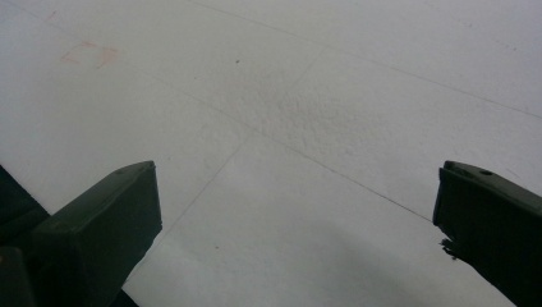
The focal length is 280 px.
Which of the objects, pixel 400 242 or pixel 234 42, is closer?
pixel 400 242

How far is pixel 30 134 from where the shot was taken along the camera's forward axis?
0.634 ft

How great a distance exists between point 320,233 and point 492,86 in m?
0.150

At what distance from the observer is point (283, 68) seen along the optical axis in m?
0.205

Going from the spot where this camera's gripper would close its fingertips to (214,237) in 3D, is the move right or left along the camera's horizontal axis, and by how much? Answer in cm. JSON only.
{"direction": "left", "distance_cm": 3.8}

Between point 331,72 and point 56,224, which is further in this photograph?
point 331,72

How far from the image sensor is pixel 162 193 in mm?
161

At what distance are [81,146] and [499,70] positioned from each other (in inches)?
11.15

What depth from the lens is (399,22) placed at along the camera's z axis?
0.721 feet

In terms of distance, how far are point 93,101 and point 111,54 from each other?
0.053 meters

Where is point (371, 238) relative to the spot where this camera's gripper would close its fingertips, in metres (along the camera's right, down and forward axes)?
(0.041, 0.036, 0.024)

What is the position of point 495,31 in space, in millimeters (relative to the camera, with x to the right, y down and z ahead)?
(166, -90, 204)

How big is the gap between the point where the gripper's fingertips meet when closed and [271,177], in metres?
0.048

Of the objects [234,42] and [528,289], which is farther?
[234,42]

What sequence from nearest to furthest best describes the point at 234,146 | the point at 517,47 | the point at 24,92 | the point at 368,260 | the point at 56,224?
the point at 56,224 → the point at 368,260 → the point at 234,146 → the point at 517,47 → the point at 24,92

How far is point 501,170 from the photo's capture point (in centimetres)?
14.8

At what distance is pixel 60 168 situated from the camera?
17.6 cm

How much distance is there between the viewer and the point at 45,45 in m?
0.249

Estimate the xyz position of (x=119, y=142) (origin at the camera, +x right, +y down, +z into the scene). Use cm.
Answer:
(-10.0, -0.7, 18.3)

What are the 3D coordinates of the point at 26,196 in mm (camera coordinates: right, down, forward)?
(-148, 26, 167)

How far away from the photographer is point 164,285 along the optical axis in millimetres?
135

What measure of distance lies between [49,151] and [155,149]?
0.074 metres

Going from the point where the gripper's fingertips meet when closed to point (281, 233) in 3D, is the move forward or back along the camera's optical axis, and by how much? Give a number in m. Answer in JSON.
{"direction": "forward", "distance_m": 0.030}

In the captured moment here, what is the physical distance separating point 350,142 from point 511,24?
0.536 ft

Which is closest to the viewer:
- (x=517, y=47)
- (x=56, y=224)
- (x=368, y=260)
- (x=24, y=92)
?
(x=56, y=224)

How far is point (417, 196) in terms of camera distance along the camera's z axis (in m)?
0.145
